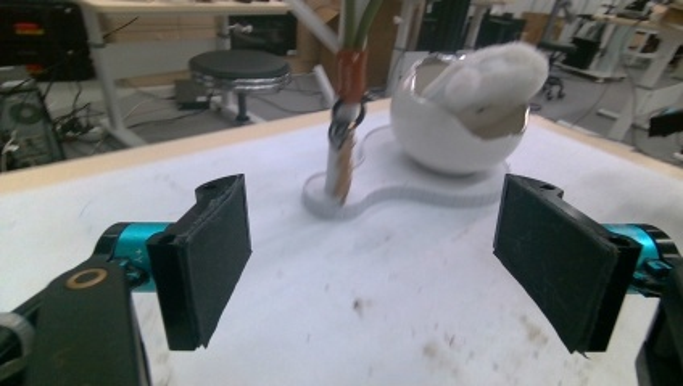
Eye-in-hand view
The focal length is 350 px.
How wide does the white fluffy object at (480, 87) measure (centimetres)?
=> Roughly 9.4 centimeters
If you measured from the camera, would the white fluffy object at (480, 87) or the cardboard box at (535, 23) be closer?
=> The white fluffy object
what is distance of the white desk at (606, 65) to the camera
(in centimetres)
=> Roughly 421.3 centimeters
